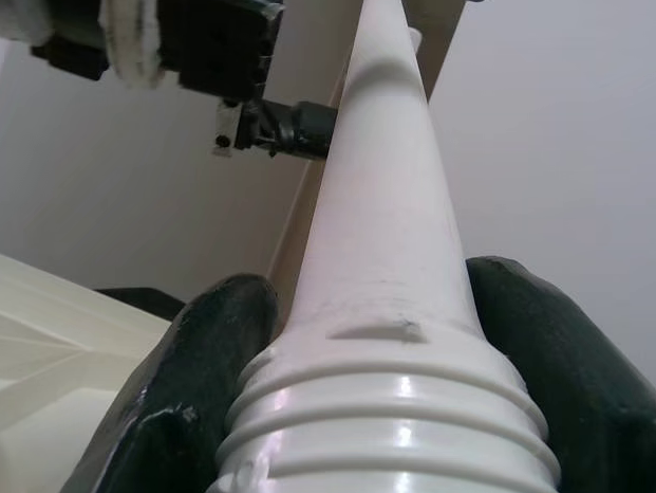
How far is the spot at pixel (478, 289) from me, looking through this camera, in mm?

Depth: 81 millimeters.

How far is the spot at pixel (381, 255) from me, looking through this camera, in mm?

The camera is 74 millimeters from the spot at pixel (381, 255).

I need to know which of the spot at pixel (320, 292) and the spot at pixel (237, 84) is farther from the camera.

My answer is the spot at pixel (237, 84).

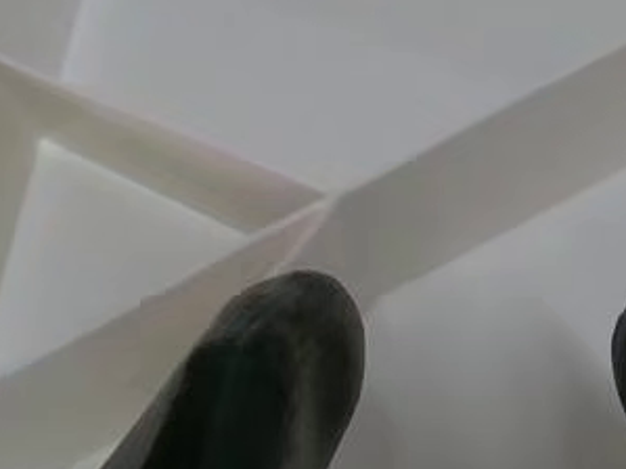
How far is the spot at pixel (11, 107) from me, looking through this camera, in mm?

Depth: 190 millimeters.

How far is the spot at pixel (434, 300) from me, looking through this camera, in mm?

The camera is 142 millimeters from the spot at pixel (434, 300).

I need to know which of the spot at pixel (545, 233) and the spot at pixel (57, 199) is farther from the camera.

My answer is the spot at pixel (57, 199).

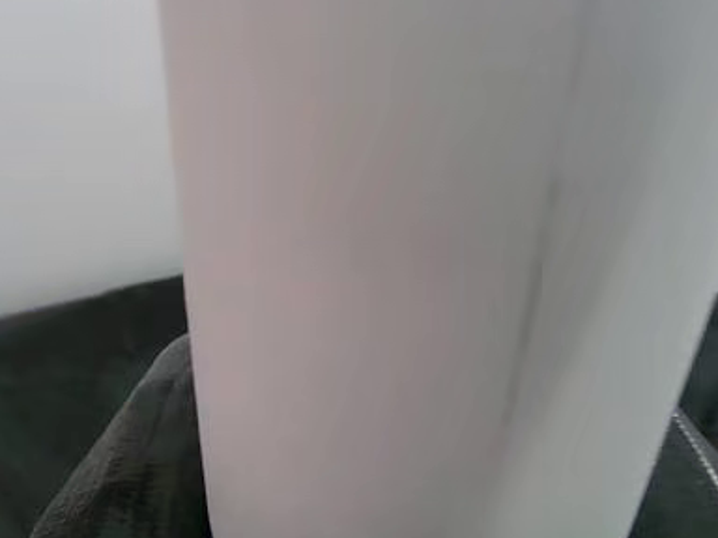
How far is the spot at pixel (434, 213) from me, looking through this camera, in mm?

Depth: 48 millimeters.

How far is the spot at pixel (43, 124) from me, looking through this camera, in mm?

The camera is 499 millimeters from the spot at pixel (43, 124).

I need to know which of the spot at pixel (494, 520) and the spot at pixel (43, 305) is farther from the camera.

My answer is the spot at pixel (43, 305).

